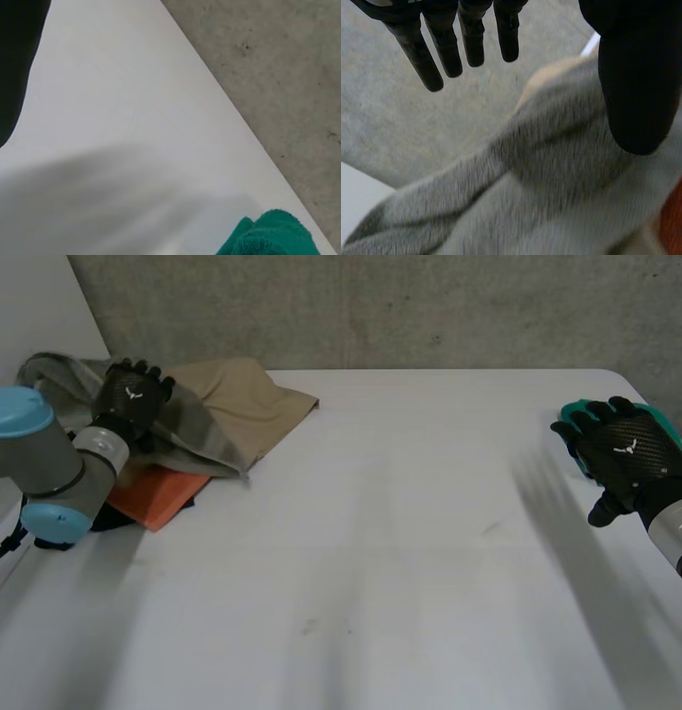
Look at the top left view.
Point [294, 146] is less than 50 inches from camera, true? Yes
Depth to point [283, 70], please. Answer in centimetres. 63.3 centimetres
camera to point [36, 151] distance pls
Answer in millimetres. 264 millimetres
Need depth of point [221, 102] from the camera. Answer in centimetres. 63.0 centimetres
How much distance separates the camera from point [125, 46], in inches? 18.4 inches
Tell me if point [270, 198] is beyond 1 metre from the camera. No
